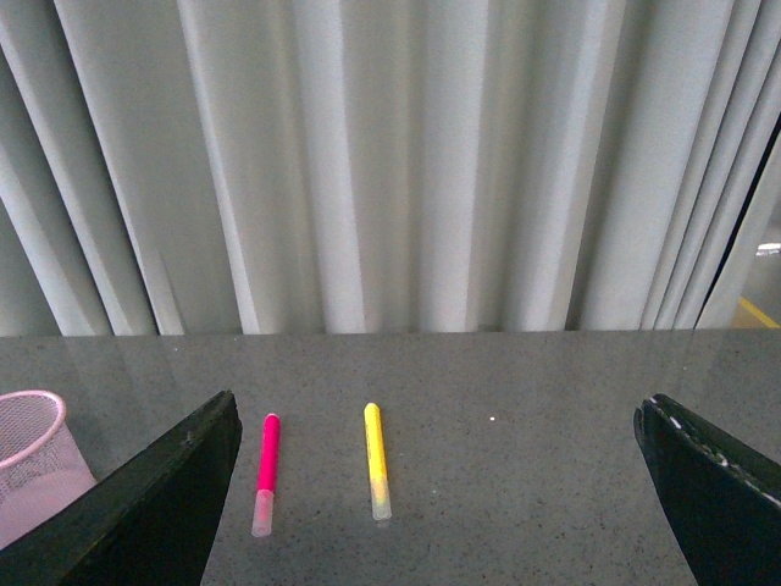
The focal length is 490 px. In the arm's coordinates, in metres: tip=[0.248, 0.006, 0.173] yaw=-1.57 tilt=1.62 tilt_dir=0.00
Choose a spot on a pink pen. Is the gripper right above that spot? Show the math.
Pink pen: at (266, 475)
Where the gripper would land: below the picture
Error right in the picture ≈ -0.128 m
Error up in the picture ≈ 0.236 m
Picture right, in the arm's axes = (cos(yaw), sin(yaw)) = (cos(-1.57), sin(-1.57)) = (0.001, -1.000)
Picture up, in the arm's axes = (-sin(yaw), cos(yaw)) = (1.000, 0.001)
Move = error right × picture right + error up × picture up = -0.128 × (0.001, -1.000) + 0.236 × (1.000, 0.001) = (0.236, 0.128) m
Goal = tip + move = (0.248, 0.006) + (0.236, 0.128) = (0.484, 0.134) m
Length of the move = √(0.236² + 0.128²) = 0.268 m
Lined up (within 0.02 m)? 0.268 ≥ 0.02, so no
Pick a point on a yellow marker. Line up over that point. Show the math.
Yellow marker: at (375, 451)
Where the gripper would land: below the picture
Error right in the picture ≈ -0.031 m
Error up in the picture ≈ 0.264 m
Picture right, in the arm's axes = (cos(yaw), sin(yaw)) = (cos(-1.57), sin(-1.57)) = (0.001, -1.000)
Picture up, in the arm's axes = (-sin(yaw), cos(yaw)) = (1.000, 0.001)
Move = error right × picture right + error up × picture up = -0.031 × (0.001, -1.000) + 0.264 × (1.000, 0.001) = (0.264, 0.031) m
Goal = tip + move = (0.248, 0.006) + (0.264, 0.031) = (0.512, 0.037) m
Length of the move = √(0.264² + 0.031²) = 0.266 m
Lined up before moving (within 0.02 m)? 0.266 ≥ 0.02, so no
